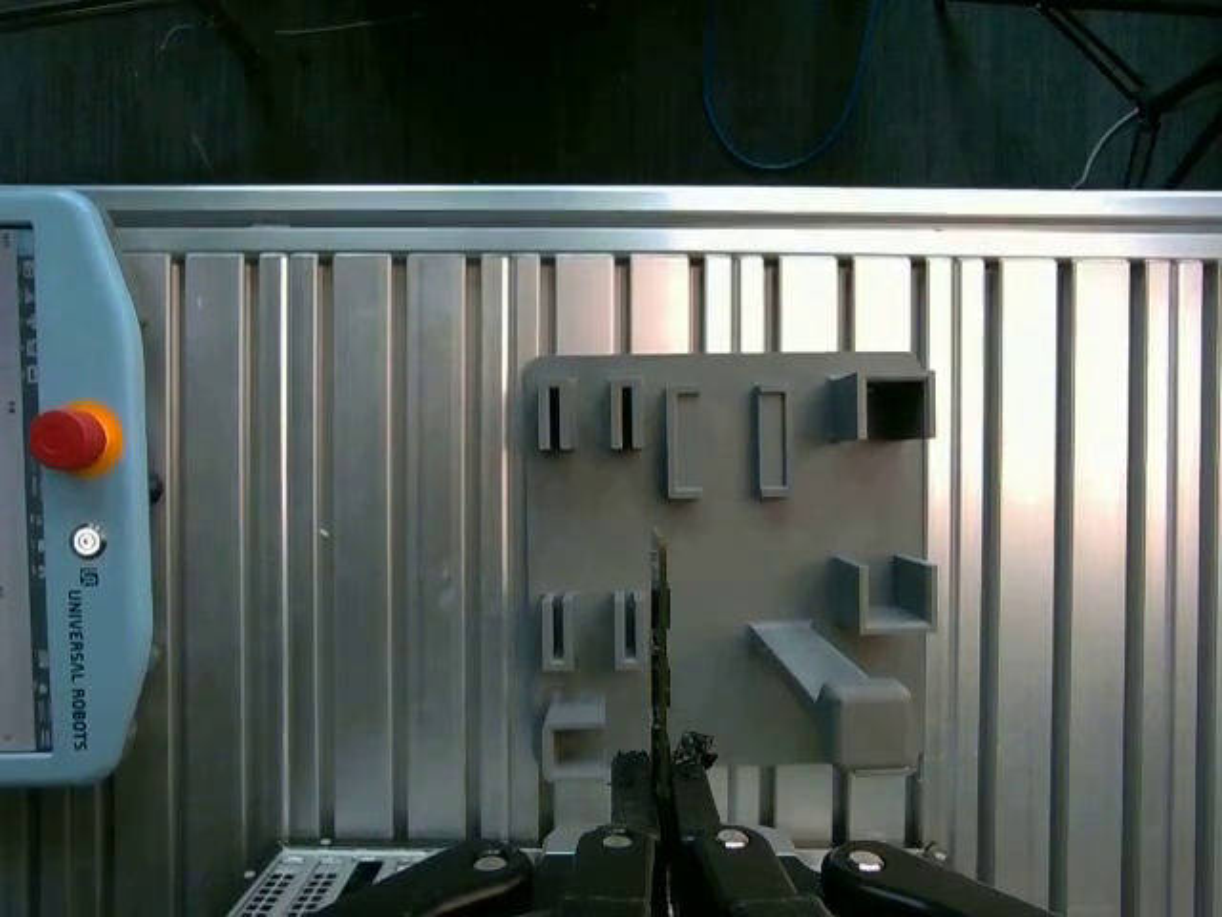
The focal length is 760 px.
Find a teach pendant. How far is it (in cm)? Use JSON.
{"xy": [58, 480], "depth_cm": 36.2}
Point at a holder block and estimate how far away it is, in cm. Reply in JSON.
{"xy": [764, 575], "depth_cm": 39.6}
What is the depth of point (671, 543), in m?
0.395
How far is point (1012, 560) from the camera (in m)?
0.402
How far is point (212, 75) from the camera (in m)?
1.184
